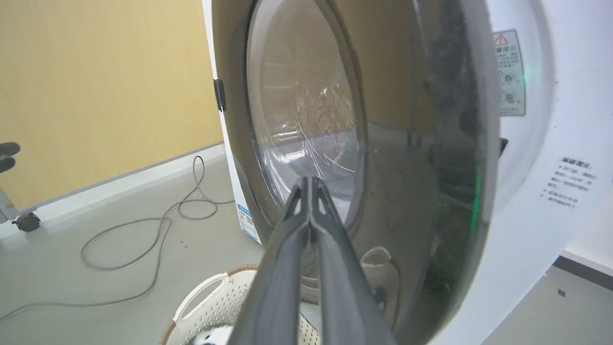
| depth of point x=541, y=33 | 185 mm |
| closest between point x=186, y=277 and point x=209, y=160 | Point x=186, y=277 |
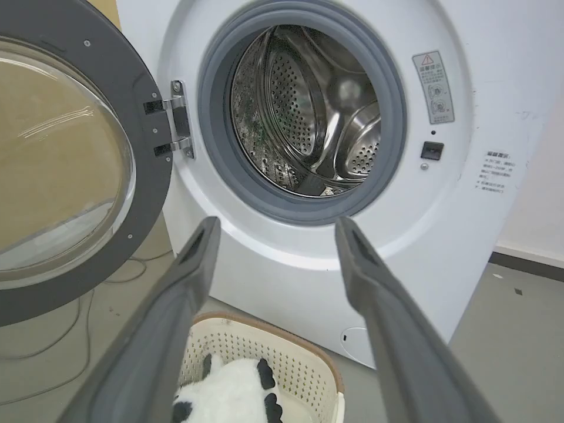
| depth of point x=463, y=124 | 326 mm |
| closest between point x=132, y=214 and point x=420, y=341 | Point x=420, y=341 |
